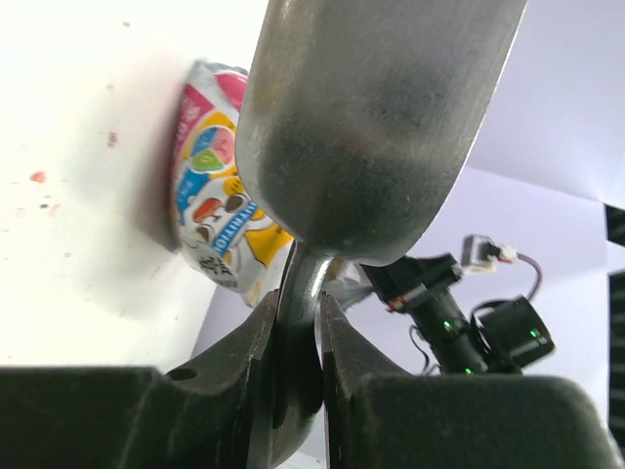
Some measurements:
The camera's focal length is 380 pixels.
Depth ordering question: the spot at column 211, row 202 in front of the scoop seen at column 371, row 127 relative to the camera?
No
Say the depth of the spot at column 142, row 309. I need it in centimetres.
~53.0 centimetres
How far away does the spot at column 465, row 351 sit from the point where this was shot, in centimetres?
~45.3 centimetres
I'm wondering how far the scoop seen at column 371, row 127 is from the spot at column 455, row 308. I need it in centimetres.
~42.7 centimetres
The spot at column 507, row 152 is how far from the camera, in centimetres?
~93.9 centimetres
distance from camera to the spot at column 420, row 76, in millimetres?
~84 millimetres
